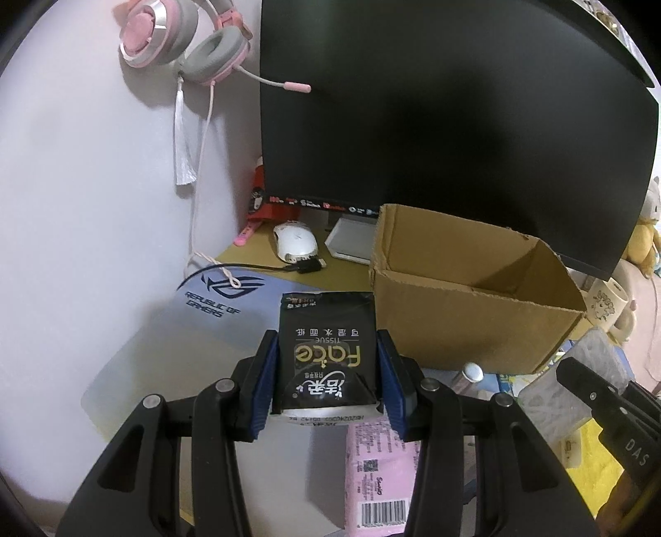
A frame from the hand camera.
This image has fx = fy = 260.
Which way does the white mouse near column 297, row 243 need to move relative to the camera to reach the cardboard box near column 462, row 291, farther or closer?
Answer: closer
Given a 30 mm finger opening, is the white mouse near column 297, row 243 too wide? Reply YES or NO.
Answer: YES
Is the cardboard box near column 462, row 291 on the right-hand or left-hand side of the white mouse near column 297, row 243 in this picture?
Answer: right
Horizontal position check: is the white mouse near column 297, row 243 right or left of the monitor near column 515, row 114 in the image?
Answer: left
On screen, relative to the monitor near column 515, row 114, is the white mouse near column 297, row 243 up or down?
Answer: down
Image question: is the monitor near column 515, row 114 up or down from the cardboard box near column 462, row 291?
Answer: up
